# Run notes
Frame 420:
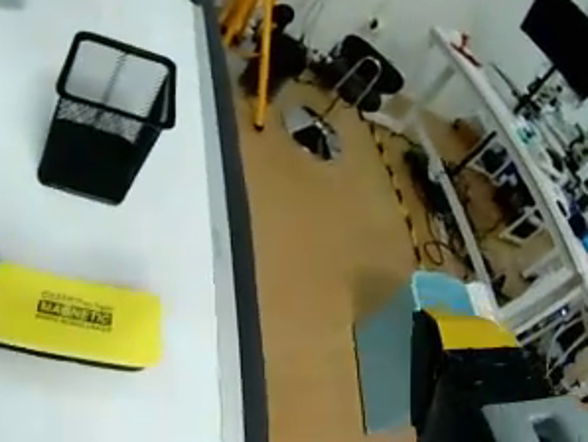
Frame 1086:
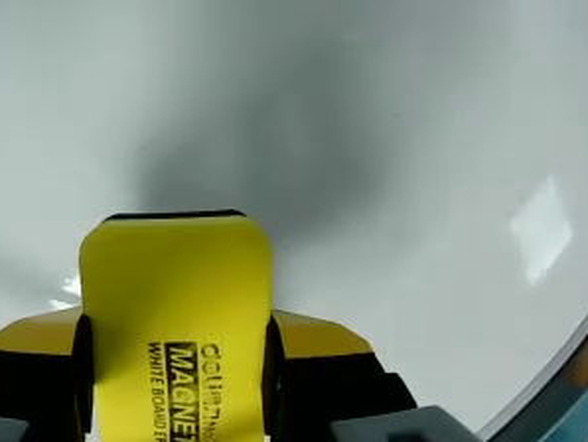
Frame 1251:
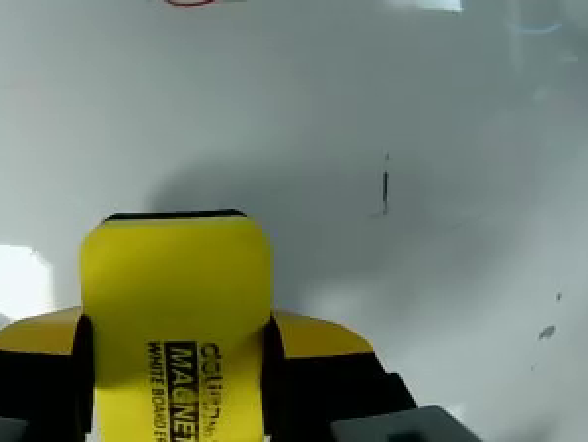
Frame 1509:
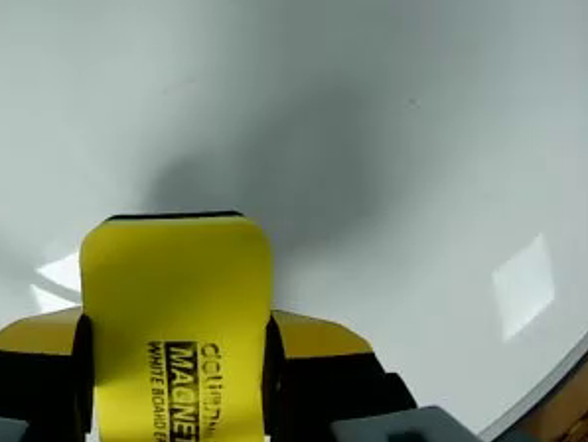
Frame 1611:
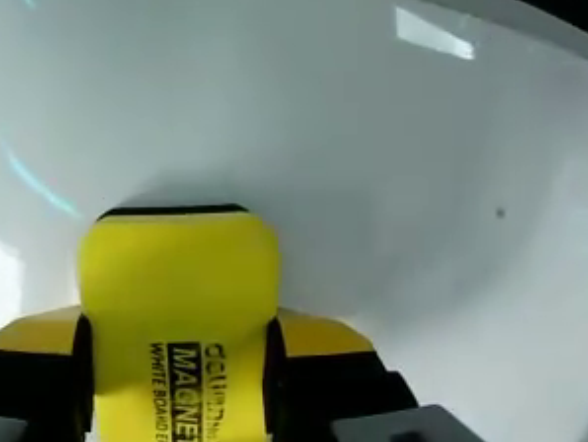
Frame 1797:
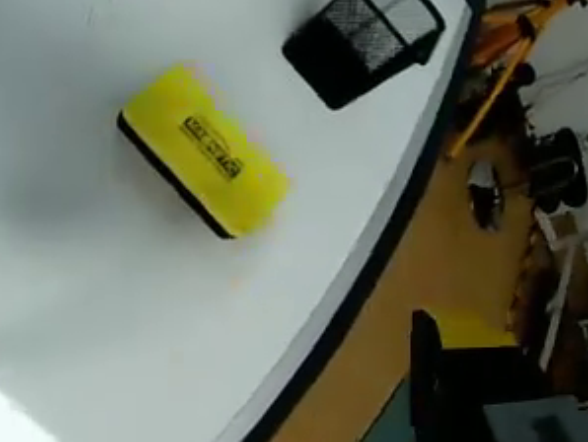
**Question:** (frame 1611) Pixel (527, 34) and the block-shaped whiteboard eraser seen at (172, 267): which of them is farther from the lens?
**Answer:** Pixel (527, 34).

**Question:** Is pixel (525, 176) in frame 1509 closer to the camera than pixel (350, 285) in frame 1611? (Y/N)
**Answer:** N.

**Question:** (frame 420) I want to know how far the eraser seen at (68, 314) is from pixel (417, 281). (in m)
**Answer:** 1.32 metres.

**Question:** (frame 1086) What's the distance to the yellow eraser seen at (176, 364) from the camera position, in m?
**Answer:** 0.10 metres.

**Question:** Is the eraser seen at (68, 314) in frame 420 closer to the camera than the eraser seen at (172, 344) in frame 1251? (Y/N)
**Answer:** N.

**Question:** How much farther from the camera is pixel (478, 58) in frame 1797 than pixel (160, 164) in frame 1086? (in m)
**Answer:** 1.60 metres.

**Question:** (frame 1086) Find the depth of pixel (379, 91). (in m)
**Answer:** 0.18 metres.

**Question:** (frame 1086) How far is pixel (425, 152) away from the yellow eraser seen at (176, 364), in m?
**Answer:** 0.14 metres.

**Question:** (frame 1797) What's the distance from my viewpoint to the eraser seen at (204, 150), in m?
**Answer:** 0.24 metres.

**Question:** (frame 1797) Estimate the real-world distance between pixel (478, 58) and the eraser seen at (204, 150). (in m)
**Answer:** 1.93 metres.

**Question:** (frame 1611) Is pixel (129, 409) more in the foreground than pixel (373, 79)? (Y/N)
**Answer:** Y.

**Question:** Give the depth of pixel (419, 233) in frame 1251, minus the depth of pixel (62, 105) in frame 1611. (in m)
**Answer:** 0.07 metres.

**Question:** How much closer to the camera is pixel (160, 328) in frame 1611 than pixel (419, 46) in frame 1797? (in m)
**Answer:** 0.19 metres.

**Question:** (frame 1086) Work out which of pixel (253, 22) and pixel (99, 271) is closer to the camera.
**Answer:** Pixel (99, 271).

